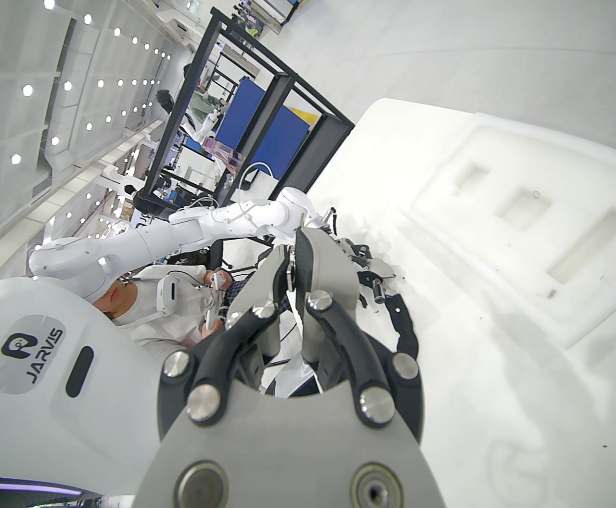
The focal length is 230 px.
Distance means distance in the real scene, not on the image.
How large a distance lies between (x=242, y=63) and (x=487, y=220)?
5396 mm

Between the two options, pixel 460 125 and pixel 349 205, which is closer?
pixel 460 125

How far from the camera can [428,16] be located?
147.6 cm

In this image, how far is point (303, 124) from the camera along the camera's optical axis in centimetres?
211.2

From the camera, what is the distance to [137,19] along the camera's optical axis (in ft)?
13.865

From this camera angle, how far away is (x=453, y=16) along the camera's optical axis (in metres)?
1.291

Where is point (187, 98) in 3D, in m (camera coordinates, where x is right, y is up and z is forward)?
(-0.435, 0.557, 0.883)

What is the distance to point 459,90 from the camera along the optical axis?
1125 mm

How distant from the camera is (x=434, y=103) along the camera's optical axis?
4.036 feet

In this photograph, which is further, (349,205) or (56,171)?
(56,171)

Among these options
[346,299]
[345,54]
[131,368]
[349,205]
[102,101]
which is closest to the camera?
[346,299]

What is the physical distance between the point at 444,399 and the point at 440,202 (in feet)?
0.986

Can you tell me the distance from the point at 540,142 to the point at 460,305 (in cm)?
25.1

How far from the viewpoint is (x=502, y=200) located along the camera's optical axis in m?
0.307

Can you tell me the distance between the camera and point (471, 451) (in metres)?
0.256

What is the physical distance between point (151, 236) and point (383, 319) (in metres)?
0.532

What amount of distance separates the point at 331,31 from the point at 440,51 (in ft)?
7.385

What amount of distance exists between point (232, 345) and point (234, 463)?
3.1 cm

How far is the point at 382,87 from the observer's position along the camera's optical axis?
5.454ft

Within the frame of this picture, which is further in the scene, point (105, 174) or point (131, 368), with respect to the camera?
point (105, 174)

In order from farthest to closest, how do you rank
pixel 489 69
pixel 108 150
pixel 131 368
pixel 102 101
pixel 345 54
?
pixel 108 150 → pixel 102 101 → pixel 345 54 → pixel 489 69 → pixel 131 368

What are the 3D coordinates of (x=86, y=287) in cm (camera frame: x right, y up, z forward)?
(-42.0, -9.4, 43.6)

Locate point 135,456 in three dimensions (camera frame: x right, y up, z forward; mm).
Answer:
(-217, -289, 276)
